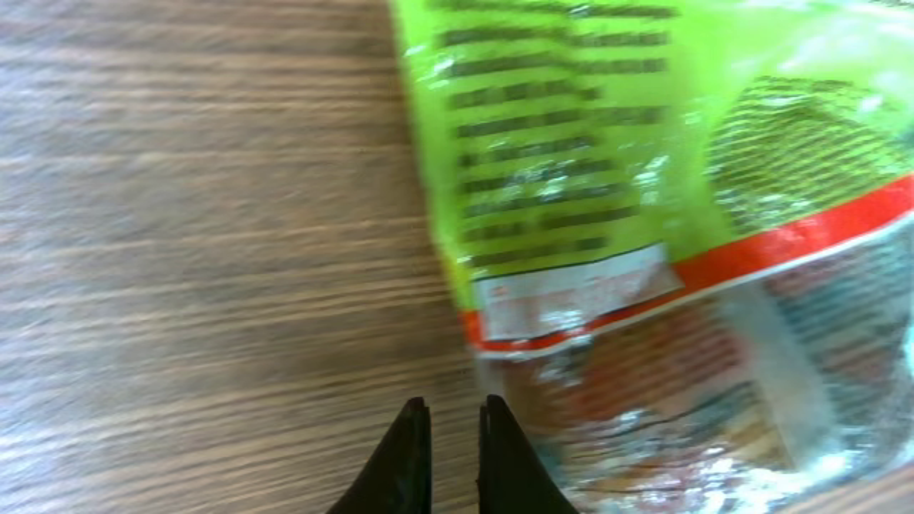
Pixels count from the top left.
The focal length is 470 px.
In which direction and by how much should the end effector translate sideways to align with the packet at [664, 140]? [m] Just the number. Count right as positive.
0.045
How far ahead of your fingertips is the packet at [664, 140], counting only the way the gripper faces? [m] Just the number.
0.029
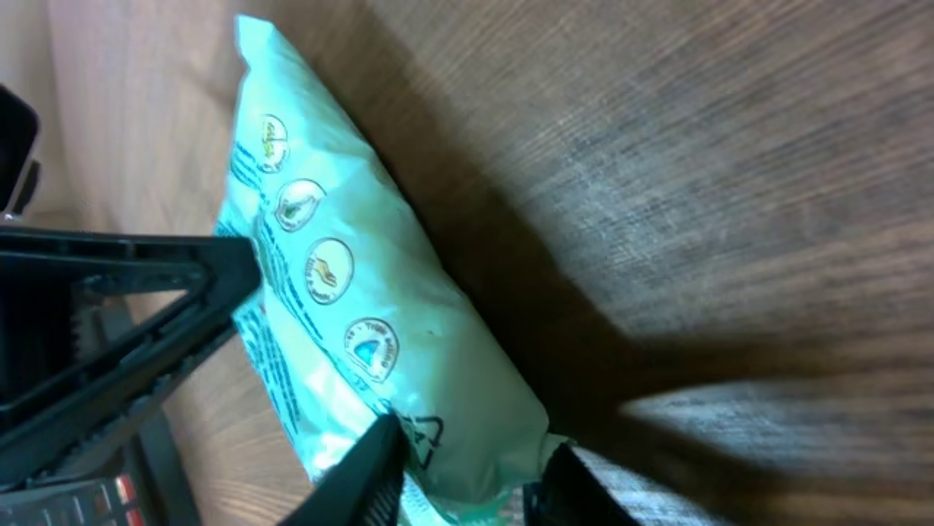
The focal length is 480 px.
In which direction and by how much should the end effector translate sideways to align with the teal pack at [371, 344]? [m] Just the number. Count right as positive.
-0.017
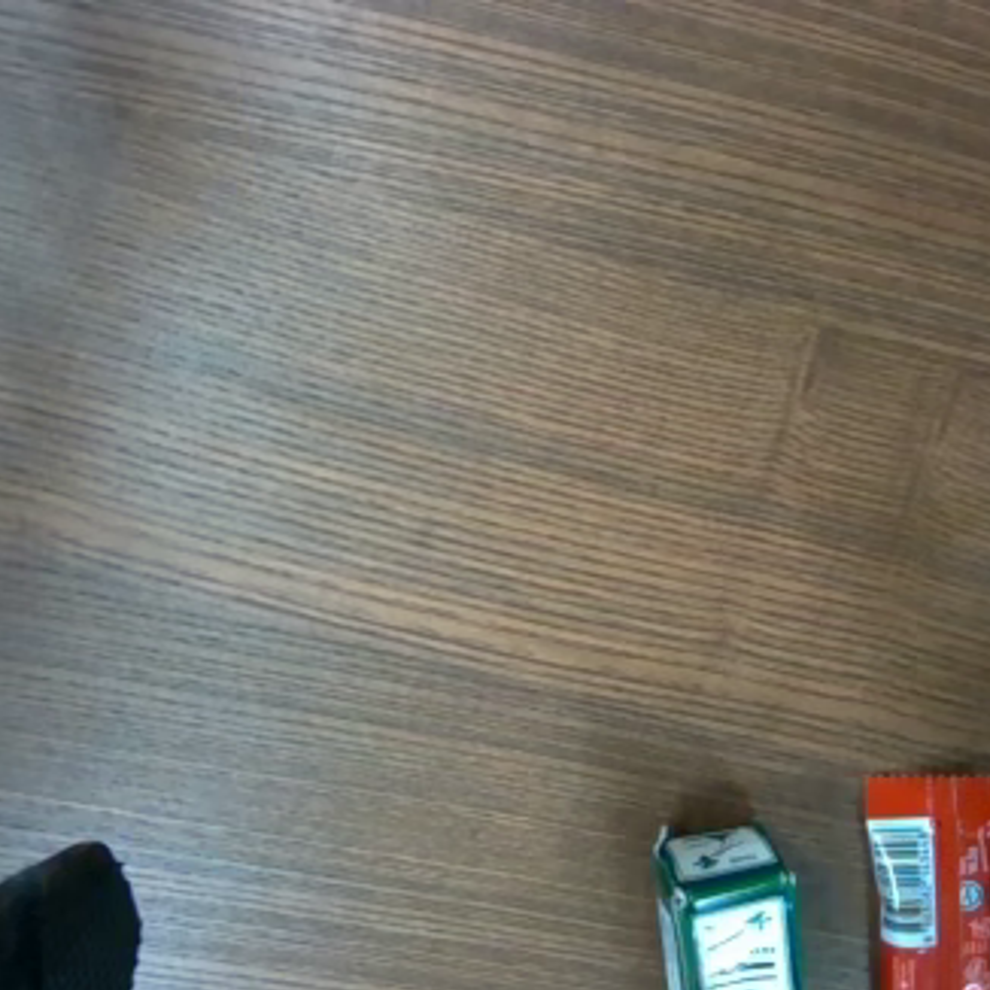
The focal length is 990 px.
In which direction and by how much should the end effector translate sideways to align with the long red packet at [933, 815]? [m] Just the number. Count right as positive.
0.077
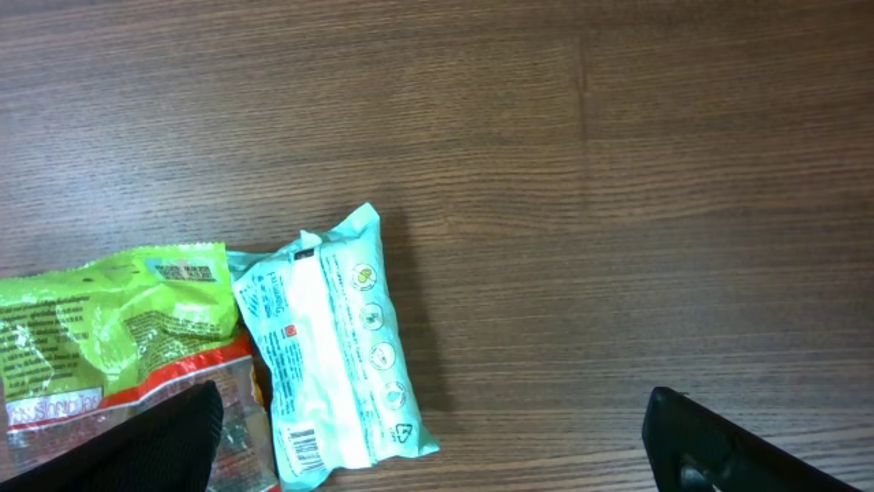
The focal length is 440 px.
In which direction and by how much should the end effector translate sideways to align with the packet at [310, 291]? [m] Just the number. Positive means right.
-0.058
